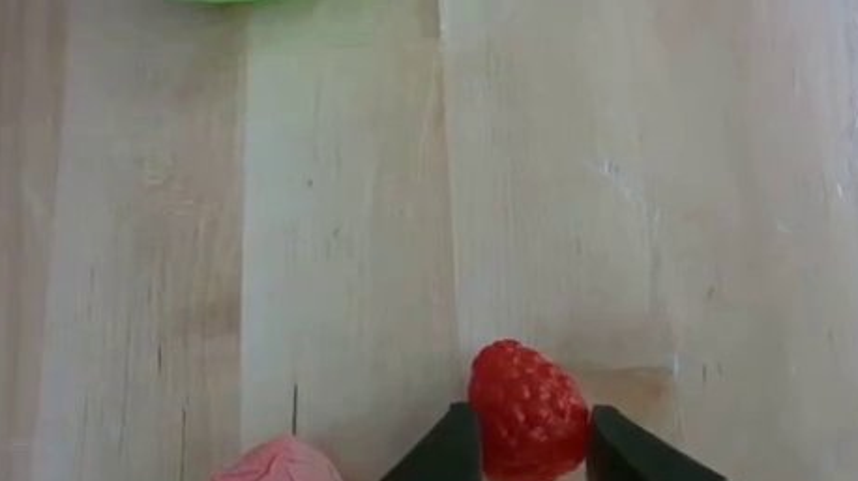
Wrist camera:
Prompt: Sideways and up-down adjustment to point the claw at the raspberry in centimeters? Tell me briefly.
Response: Before approaching the raspberry, the arm must first move 0.4cm to the left and 0.7cm up.

